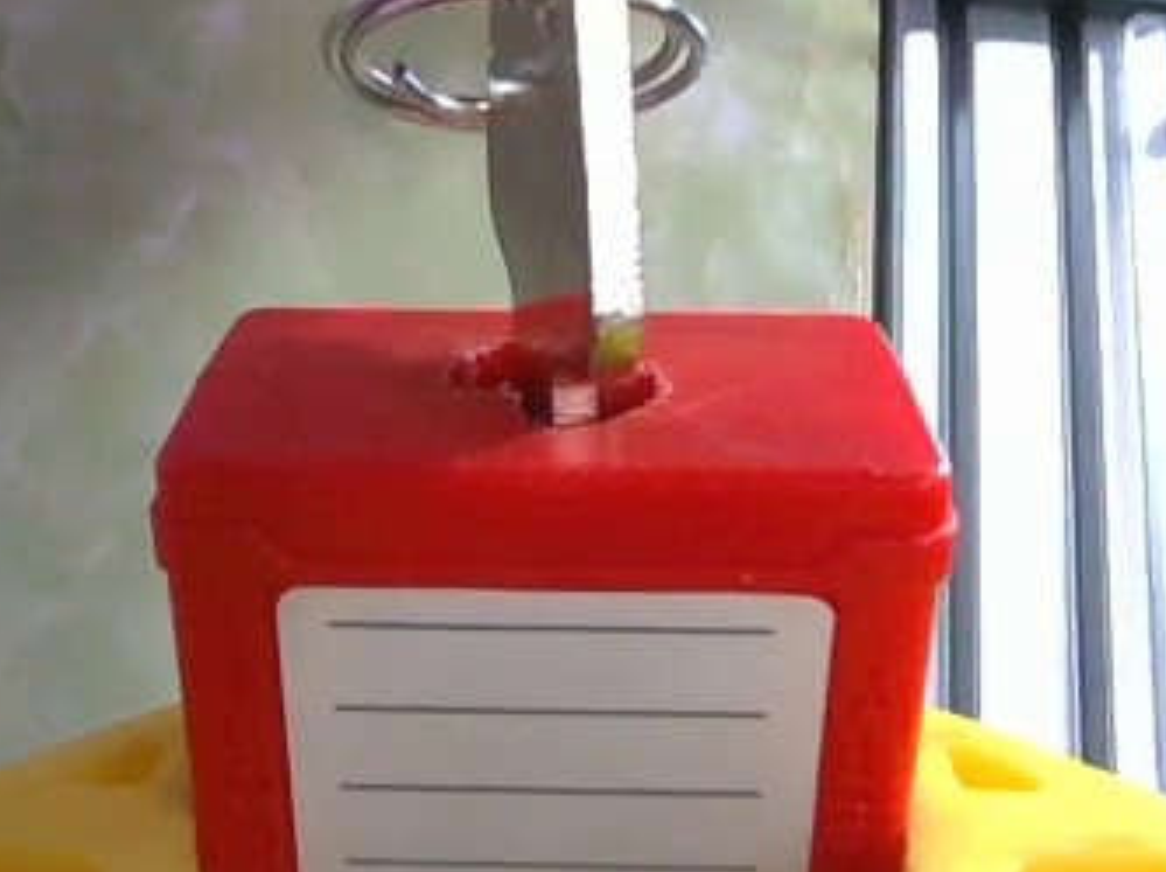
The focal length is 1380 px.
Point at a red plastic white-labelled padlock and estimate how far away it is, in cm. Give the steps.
Pixel: (551, 705)
Edges: (187, 709), (919, 709)
Span in pixels = 919 - 187 = 732 px
Actual span ≈ 3.6 cm
Distance from the camera = focal length × actual span / span in pixels = 1380 × 3.6 / 732 = 6.8 cm
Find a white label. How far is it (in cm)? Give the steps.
Pixel: (551, 789)
Edges: (295, 815), (810, 825)
Span in pixels = √((810 - 295)² + (825 - 815)²) = 515 px
Actual span ≈ 2.6 cm
Distance from the camera = focal length × actual span / span in pixels = 1380 × 2.6 / 515 = 7.0 cm
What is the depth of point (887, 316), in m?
0.328
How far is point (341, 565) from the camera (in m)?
0.064
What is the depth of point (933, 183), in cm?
34.0
